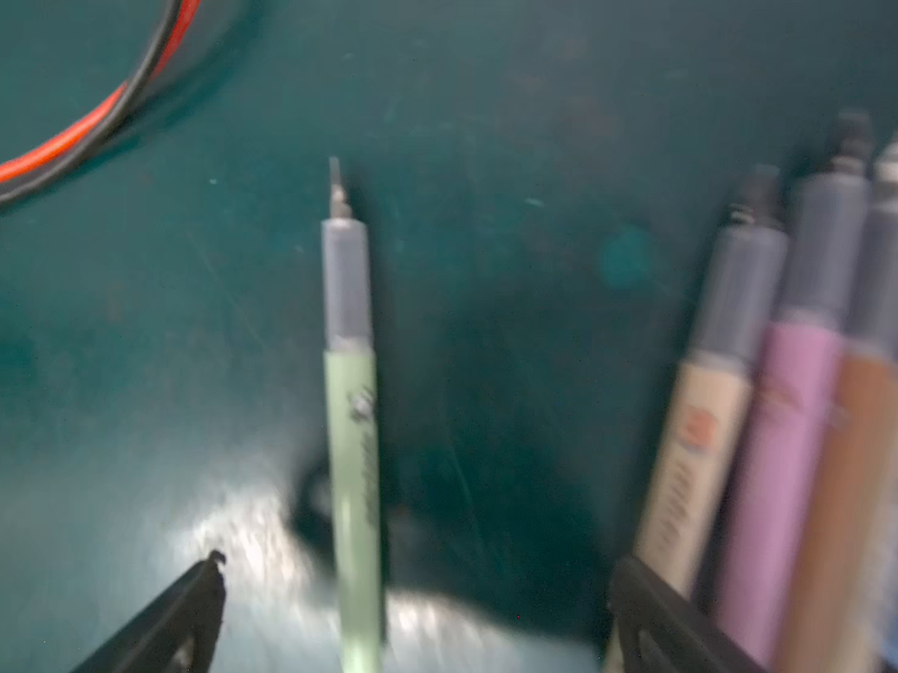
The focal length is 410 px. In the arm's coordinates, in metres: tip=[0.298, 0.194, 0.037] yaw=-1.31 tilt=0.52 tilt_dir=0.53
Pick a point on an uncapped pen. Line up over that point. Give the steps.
Uncapped pen: pixel (352, 477)
Spot straight below the gripper: (423, 549)
Gap right in the picture ~ -0.018 m
Gap up in the picture ~ 0.019 m
Picture right, in the arm's axes = (cos(yaw), sin(yaw)) = (cos(-1.31), sin(-1.31)) = (0.258, -0.966)
Picture up, in the arm's axes = (-sin(yaw), cos(yaw)) = (0.966, 0.258)
Move = gap right * picture right + gap up * picture up = -0.018 * (0.258, -0.966) + 0.019 * (0.966, 0.258) = (0.014, 0.022) m
Target = tip + move = (0.298, 0.194) + (0.014, 0.022) = (0.312, 0.216) m
Length of the move = sqrt(0.014**2 + 0.022**2) = 0.026 m
Lined up already (within 0.02 m)? 0.026 >= 0.02, so no
